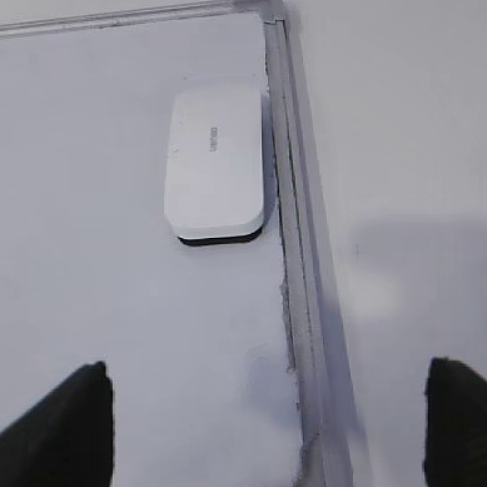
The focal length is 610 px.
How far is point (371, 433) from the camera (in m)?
0.315
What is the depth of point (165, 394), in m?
0.332
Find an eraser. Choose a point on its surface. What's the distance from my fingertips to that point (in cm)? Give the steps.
Where the fingertips would meet: pixel (266, 400), depth ≈ 12.1 cm
Eraser: pixel (215, 163), depth ≈ 39.5 cm
Forward = object depth - fingertip depth = 39.5 - 12.1 = 27.4 cm
Right of the fingertips ≈ -3.5 cm
Down from the fingertips ≈ -9.5 cm
Distance = √(forward² + right² + down²) = √(27.4² + (-3.5)² + (-9.5)²) = 29.2 cm
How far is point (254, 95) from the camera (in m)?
0.433
